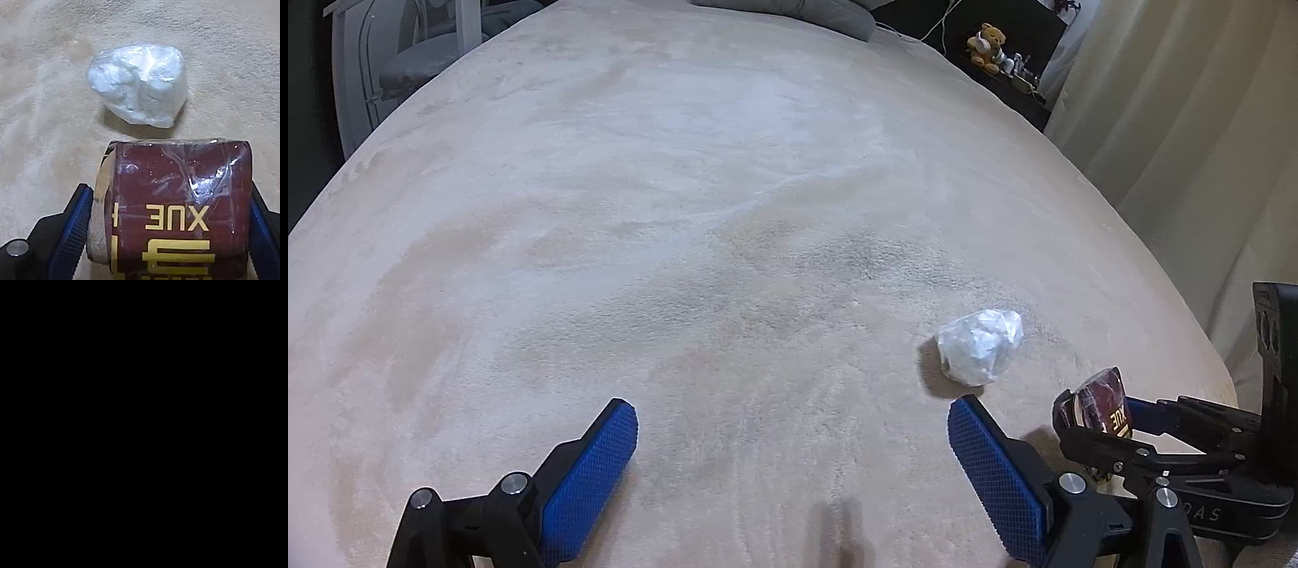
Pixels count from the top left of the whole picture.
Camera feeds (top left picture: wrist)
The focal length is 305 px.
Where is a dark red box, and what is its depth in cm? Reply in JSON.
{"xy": [176, 222], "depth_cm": 9.5}
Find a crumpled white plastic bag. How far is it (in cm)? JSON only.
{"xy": [139, 91], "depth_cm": 16.9}
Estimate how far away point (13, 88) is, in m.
0.211
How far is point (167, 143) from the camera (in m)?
0.108
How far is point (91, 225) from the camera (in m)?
0.105
